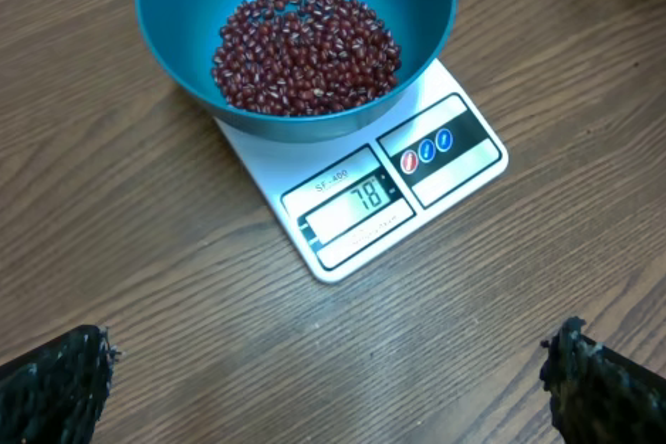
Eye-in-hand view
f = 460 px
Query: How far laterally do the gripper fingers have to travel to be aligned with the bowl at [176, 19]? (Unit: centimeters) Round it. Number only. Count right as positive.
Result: -9
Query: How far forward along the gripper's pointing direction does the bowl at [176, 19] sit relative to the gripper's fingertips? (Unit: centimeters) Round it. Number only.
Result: 21
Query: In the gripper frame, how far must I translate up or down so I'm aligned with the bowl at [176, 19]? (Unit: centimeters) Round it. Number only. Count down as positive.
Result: -4
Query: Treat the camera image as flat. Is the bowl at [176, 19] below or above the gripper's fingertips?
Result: above
